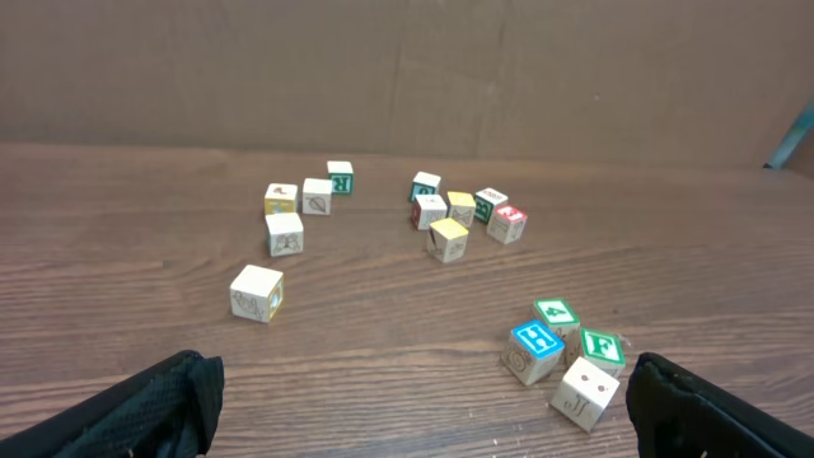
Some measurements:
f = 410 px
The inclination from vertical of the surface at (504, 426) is 90°.
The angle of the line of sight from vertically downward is 58°.
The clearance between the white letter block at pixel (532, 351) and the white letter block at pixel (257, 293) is 17.7 centimeters.
